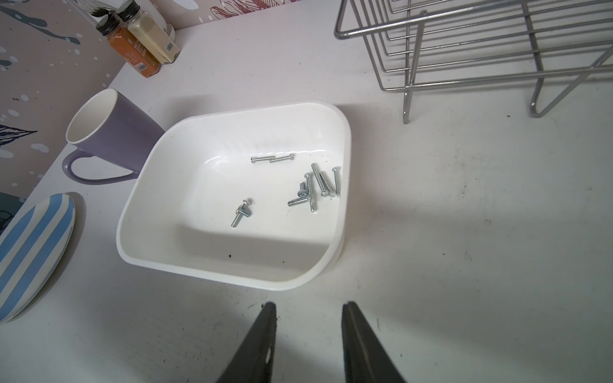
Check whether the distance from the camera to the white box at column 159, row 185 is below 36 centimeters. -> yes
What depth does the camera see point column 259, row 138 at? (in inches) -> 10.7 inches
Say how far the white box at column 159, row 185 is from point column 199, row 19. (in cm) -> 47.3 centimeters
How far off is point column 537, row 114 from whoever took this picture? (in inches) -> 7.8 inches
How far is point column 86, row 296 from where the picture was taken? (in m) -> 0.292 meters
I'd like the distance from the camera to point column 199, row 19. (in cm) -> 52.7 centimeters
